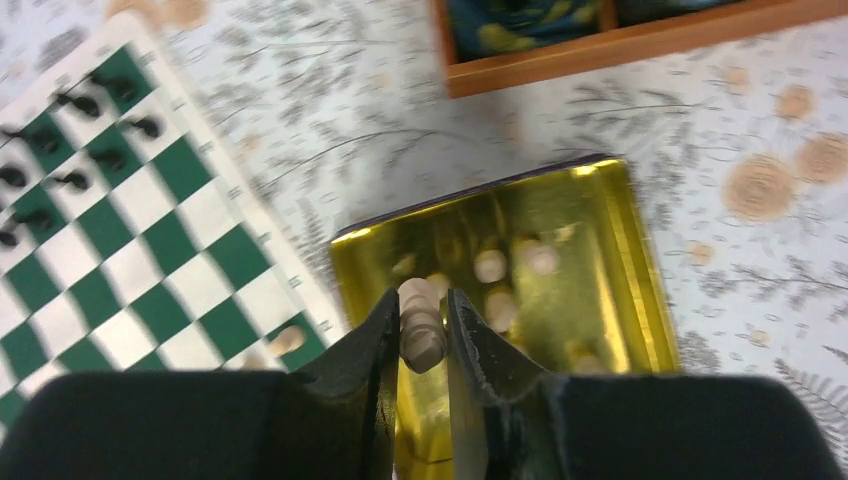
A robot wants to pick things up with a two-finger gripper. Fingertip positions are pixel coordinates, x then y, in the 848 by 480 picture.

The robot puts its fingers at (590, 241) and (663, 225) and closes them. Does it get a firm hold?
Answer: Yes

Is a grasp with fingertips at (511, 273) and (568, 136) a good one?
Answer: Yes

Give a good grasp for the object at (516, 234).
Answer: [[512, 277], [540, 147]]

